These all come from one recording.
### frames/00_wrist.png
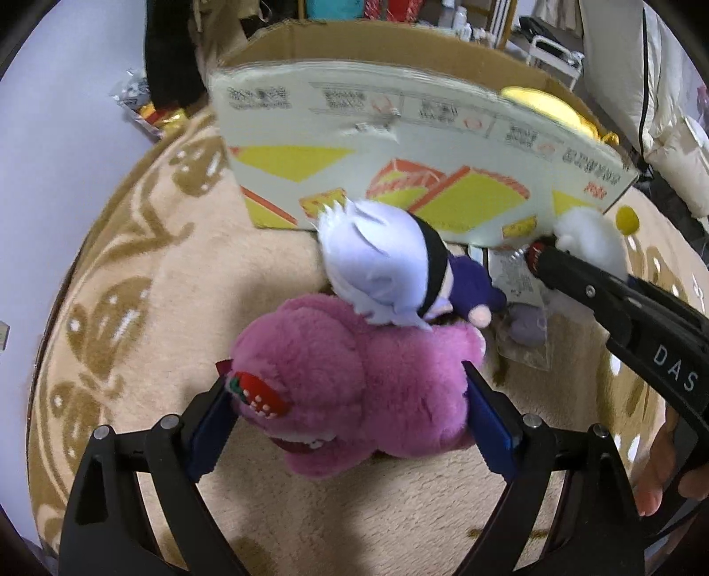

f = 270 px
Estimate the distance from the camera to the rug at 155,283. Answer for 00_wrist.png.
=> The rug at 155,283 sits about 165 mm away.
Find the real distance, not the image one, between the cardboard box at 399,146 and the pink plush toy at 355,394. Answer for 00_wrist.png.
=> Just about 103 mm.
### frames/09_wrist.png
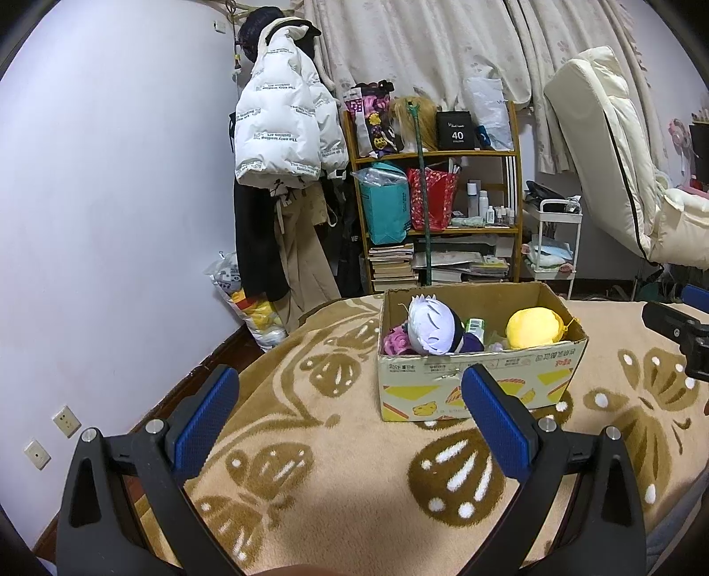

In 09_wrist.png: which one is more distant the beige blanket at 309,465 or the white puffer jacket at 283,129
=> The farther one is the white puffer jacket.
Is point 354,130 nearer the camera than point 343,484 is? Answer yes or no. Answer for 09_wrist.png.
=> no
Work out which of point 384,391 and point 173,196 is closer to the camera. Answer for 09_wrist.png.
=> Point 384,391 is closest.
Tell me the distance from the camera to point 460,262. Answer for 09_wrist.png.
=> Approximately 1118 mm.
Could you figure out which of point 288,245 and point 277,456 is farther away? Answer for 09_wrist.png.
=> That's point 288,245.
